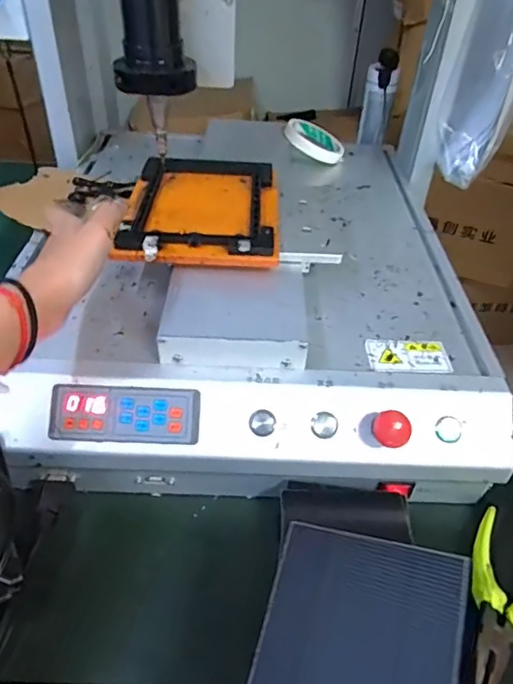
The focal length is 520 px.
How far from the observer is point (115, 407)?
0.412 m

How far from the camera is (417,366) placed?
17.33 inches

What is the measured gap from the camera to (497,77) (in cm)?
58.3

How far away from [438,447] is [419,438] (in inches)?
0.63

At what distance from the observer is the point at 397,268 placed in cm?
55.2

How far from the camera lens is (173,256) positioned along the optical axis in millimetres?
463

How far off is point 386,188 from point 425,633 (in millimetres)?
583

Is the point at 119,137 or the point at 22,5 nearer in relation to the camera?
the point at 22,5

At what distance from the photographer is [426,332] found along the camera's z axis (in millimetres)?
476

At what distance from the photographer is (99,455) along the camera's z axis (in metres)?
0.410

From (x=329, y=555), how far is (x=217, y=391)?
16.2 cm

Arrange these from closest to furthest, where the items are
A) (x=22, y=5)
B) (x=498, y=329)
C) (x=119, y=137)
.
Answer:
(x=22, y=5)
(x=119, y=137)
(x=498, y=329)

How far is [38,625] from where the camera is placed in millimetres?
385

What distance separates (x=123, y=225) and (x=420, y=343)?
0.956ft

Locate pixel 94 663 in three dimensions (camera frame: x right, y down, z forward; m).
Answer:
(-0.116, 0.230, 0.372)

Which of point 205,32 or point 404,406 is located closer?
point 404,406

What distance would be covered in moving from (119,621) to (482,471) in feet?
1.005

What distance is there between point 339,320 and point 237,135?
1.208ft

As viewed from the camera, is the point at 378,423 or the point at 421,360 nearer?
the point at 378,423

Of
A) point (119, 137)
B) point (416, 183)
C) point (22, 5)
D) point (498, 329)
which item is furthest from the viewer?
point (498, 329)

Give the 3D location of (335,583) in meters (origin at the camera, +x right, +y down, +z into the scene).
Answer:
(0.044, 0.135, 0.289)

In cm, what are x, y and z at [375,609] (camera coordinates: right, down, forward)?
(6.3, 14.1, 27.4)

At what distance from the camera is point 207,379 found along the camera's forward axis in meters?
0.419
